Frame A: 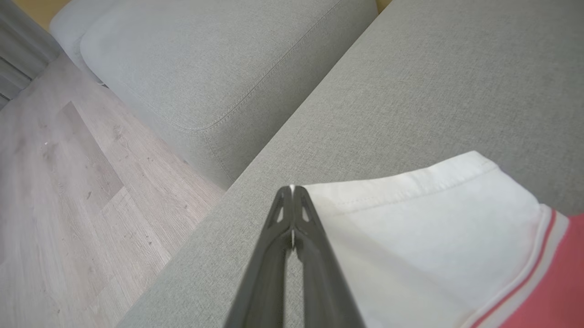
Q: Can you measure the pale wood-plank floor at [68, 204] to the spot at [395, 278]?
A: ~1.346 m.
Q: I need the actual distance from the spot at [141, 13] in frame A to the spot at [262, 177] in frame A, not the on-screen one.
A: ~0.829 m.
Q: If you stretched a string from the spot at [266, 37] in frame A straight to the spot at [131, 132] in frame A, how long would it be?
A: ~0.974 m.
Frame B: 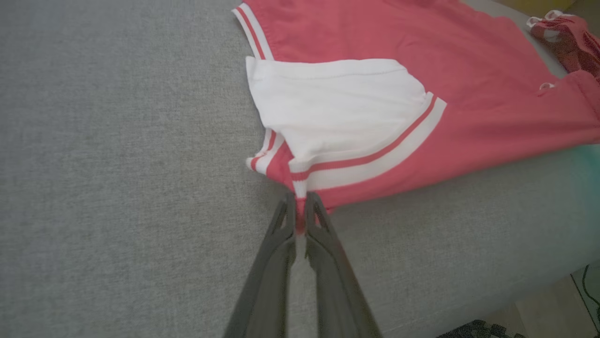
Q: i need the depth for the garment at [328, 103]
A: ~0.163 m.
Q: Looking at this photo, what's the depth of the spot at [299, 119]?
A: ~0.150 m.
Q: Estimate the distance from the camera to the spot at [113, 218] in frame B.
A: ~0.119 m.
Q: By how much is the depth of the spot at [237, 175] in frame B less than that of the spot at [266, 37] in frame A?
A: 0.280 m.
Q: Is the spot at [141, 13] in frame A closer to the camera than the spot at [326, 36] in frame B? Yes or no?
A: No.
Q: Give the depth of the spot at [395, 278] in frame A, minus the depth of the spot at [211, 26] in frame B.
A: -0.027 m.
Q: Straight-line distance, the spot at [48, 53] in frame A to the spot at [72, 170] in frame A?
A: ~2.238 m.
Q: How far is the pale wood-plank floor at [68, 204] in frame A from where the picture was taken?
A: ~0.957 m.
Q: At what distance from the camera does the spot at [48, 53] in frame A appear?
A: ~2.189 m.
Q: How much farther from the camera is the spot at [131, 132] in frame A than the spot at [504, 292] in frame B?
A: 0.883 m.
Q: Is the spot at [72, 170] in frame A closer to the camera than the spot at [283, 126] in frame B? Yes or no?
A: No.
